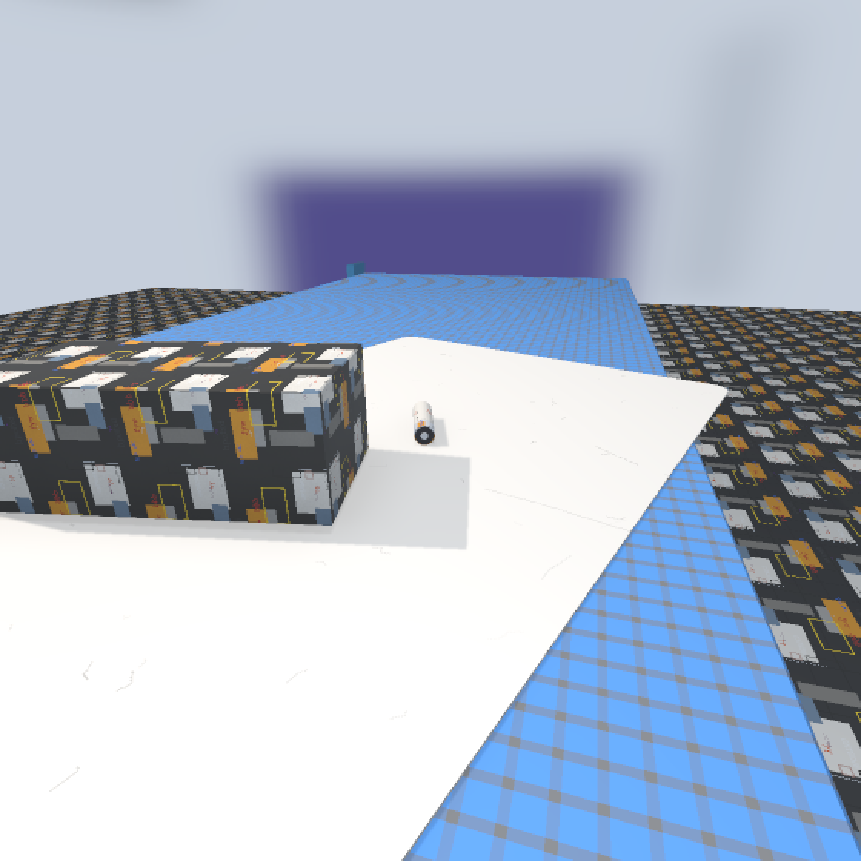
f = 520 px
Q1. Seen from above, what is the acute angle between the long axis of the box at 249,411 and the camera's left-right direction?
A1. 5 degrees.

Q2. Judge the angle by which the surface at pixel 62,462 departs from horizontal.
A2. 90 degrees.

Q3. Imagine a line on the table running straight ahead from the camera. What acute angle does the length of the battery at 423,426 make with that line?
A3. 2 degrees.

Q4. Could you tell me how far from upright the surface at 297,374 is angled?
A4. 90 degrees.

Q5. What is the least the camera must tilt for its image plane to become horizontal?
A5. 67 degrees.

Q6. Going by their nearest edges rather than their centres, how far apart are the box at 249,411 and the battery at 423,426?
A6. 3.1 cm.

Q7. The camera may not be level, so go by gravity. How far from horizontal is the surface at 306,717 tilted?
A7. 0 degrees.

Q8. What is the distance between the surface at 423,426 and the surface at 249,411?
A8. 13.3 cm.

